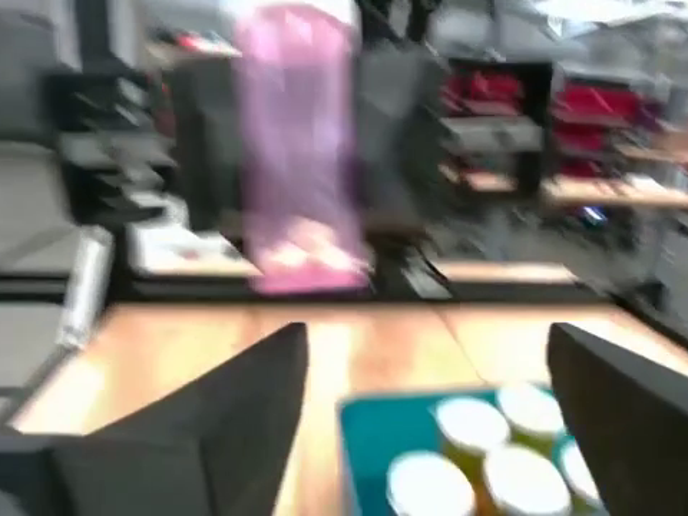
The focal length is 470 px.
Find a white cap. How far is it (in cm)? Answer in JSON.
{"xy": [429, 492], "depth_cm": 25.0}
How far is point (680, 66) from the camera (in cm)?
395.9
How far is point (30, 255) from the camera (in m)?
2.739
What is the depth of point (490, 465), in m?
0.274
